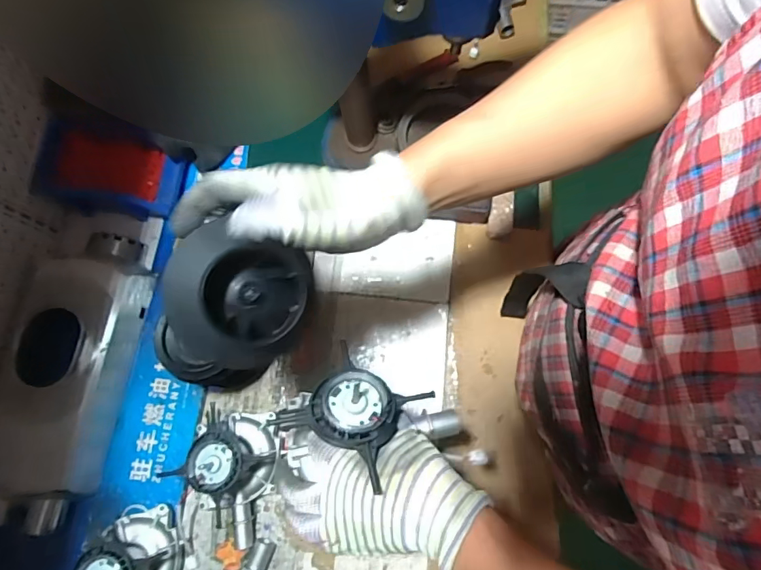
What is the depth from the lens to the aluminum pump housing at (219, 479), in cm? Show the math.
Opposite edges: (158, 473), (250, 547)
Actual size across the view ≈ 14.3 cm
Apparent size = √((250 - 158)² + (547 - 473)²) = 118 px
Focal length ≈ 450 px
Depth = focal length × actual size / apparent size = 450 × 14.3 / 118 = 54.5 cm
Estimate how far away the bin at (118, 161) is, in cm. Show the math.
Opposite edges: (37, 158), (184, 179)
Actual size across the view ≈ 22.0 cm
Apparent size = √((184 - 37)² + (179 - 158)²) = 148 px
Depth = focal length × actual size / apparent size = 450 × 22.0 / 148 = 66.9 cm
